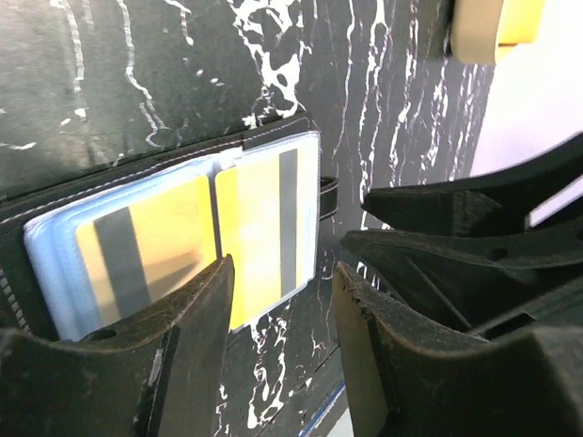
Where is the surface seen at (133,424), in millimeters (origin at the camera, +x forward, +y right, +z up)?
(63, -28, -36)

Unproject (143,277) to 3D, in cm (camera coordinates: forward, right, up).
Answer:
(13.2, -5.3, -2.1)

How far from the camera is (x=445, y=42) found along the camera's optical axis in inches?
13.43

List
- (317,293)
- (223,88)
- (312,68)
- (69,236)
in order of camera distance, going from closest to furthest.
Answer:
(69,236) → (223,88) → (312,68) → (317,293)

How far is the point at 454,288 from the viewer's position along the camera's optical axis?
0.616 feet

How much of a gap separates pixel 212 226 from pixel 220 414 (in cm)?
13.3

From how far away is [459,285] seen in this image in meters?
0.18

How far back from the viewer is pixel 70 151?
11.0 centimetres

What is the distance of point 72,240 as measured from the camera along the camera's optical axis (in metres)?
0.11

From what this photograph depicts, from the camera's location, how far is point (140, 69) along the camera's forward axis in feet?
0.40

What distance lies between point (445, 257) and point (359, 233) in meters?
0.05

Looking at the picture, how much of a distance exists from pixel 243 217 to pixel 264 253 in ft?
0.09

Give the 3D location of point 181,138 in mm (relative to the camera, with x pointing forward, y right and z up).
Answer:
(141, -42, 31)

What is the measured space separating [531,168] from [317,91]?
0.394ft

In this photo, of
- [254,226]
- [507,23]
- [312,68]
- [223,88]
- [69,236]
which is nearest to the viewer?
[69,236]

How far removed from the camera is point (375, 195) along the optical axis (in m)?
0.23

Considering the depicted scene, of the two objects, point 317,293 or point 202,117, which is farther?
point 317,293

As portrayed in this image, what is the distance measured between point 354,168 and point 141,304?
0.586 feet

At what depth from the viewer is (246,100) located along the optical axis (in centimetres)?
16.3

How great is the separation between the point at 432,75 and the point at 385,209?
0.17 meters

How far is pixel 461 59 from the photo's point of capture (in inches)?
13.89

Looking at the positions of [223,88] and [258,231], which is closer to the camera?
[223,88]

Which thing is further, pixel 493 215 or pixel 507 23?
pixel 507 23
